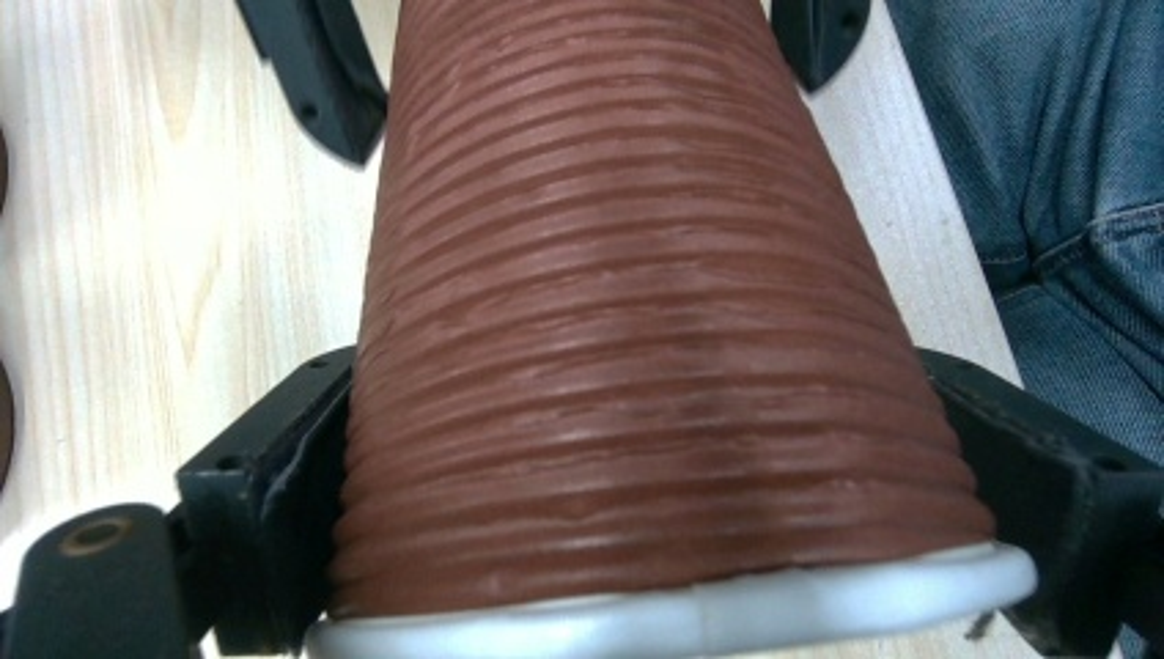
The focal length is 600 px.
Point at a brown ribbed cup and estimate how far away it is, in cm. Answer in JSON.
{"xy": [649, 421], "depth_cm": 5.0}
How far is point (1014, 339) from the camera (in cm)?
24.9
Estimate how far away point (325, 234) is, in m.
0.209
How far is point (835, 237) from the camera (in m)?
0.068
